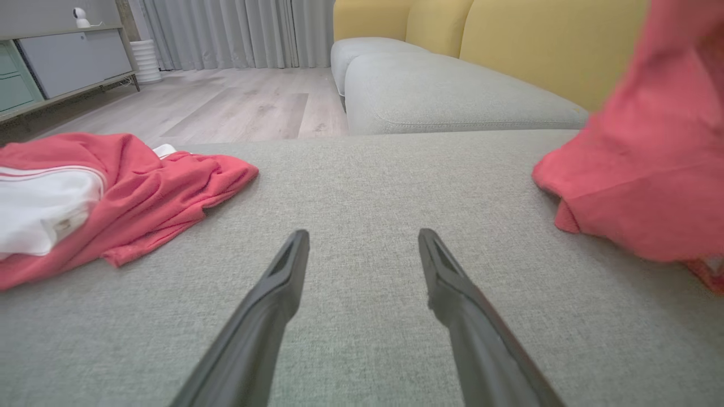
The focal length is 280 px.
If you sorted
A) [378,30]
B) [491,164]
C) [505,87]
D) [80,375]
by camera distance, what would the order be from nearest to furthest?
[80,375] < [491,164] < [505,87] < [378,30]

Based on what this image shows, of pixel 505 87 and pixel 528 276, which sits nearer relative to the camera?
pixel 528 276

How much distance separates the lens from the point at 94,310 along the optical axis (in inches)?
6.23

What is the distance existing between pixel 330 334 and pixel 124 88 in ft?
10.74

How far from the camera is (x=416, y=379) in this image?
0.13 meters

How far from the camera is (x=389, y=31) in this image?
2410 millimetres

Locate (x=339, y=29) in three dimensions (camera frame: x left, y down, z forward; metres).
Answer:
(0.210, -1.682, 2.447)

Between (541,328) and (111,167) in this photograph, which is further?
(111,167)

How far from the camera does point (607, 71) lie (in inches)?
25.87

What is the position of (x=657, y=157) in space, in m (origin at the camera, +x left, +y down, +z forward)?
(-0.166, -0.033, 0.149)

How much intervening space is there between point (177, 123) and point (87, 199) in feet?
5.68

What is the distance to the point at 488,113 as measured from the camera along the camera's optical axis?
1.959ft

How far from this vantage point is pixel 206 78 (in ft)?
8.91

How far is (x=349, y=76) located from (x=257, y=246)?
1.25 m

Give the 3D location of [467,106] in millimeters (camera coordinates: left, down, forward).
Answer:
(-232, -245, 611)

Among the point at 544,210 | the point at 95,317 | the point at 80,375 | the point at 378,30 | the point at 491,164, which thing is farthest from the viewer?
the point at 378,30

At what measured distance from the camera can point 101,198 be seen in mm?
201

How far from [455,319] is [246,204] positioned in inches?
8.27

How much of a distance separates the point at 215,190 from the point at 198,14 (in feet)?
12.41

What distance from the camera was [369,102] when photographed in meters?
0.71

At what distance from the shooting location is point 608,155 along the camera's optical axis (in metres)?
0.18

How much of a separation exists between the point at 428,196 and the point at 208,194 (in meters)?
0.18
